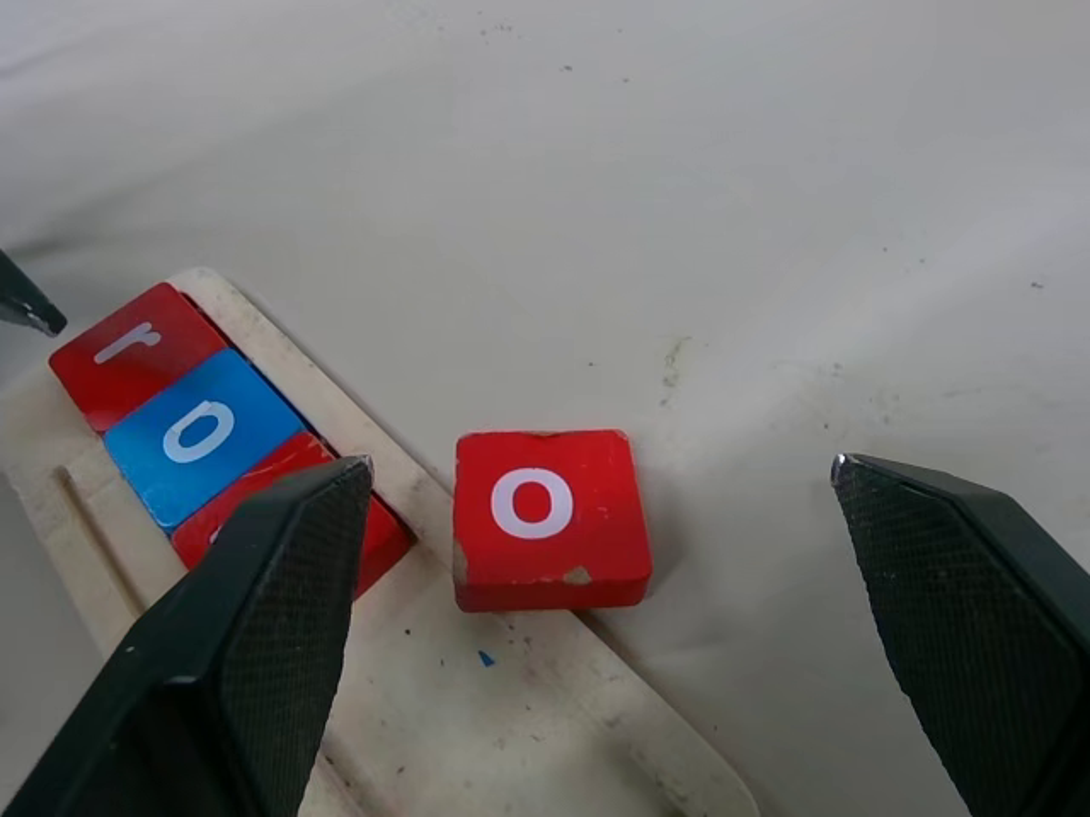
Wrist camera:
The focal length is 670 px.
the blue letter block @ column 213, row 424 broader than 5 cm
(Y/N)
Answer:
N
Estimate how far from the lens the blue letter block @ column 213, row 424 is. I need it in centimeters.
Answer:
13.0 cm
